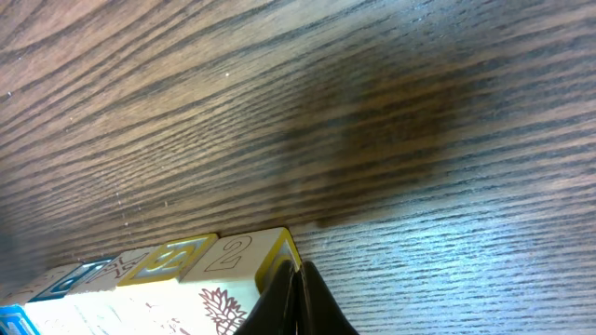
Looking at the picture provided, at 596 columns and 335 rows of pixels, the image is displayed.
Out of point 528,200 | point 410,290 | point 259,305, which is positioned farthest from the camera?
point 410,290

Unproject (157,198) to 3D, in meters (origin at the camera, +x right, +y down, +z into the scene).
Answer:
(-0.058, 0.014, 0.128)

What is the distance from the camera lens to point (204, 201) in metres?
0.121

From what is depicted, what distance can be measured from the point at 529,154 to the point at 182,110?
111 mm

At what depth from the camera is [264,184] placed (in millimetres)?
111

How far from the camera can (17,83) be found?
0.420 ft

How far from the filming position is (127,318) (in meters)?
0.106

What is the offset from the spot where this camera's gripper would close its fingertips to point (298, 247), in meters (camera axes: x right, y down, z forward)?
(0.001, -0.004, 0.021)

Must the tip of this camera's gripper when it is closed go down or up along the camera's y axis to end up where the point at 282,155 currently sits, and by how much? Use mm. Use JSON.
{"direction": "up", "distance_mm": 38}

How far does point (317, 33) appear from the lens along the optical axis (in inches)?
3.48

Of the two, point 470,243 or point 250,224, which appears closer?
point 470,243

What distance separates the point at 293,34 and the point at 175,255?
0.089 m

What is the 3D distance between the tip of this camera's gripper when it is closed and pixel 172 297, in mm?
39

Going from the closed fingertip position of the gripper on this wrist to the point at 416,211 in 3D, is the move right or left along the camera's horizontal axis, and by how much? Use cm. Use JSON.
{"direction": "right", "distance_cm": 4.0}

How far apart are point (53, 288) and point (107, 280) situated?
3.9 centimetres

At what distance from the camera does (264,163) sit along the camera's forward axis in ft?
0.353

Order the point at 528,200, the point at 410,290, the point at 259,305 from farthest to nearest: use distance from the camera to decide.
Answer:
the point at 410,290 → the point at 528,200 → the point at 259,305

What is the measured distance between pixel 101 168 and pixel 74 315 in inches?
2.32

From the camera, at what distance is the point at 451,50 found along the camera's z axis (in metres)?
0.080

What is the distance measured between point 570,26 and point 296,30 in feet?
0.223

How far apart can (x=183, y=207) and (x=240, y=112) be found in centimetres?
5.0

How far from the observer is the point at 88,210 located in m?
0.143

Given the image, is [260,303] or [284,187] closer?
[260,303]

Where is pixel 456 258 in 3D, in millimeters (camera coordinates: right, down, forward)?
(53, 30, 99)

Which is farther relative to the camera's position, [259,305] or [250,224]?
[250,224]

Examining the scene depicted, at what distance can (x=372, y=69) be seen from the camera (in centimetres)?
8.7

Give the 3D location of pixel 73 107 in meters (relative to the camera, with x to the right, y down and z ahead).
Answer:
(-0.092, -0.024, 0.124)
